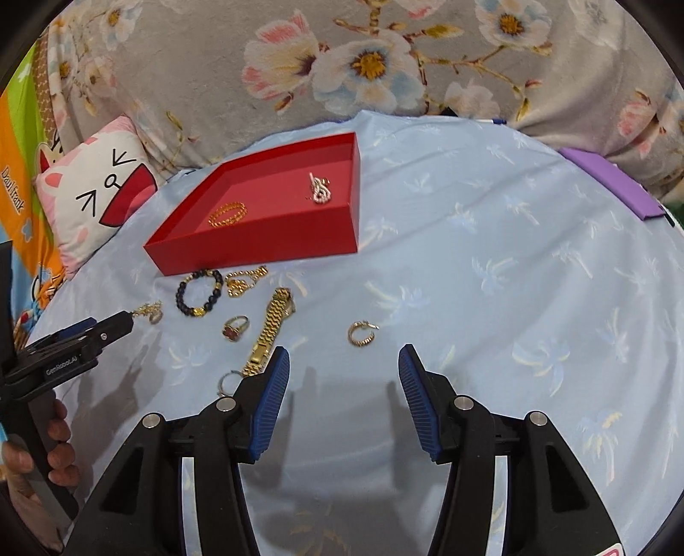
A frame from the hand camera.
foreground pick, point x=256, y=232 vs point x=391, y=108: Point x=256, y=232.
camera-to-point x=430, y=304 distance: 18.1cm.
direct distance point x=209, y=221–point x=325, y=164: 20.1cm.
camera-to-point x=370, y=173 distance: 34.3cm.
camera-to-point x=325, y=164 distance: 39.5cm.
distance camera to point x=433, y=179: 31.0cm.
